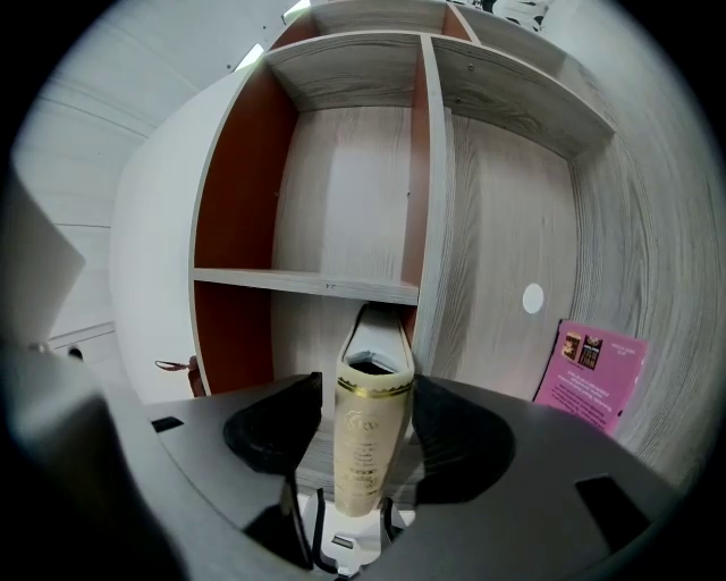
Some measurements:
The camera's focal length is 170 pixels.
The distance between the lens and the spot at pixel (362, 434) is eight centimetres.
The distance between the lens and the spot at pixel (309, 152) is twenty-two centimetres.
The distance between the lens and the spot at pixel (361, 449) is nine centimetres.
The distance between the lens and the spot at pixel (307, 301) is twenty-five centimetres.
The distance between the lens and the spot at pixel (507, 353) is twenty-two centimetres.
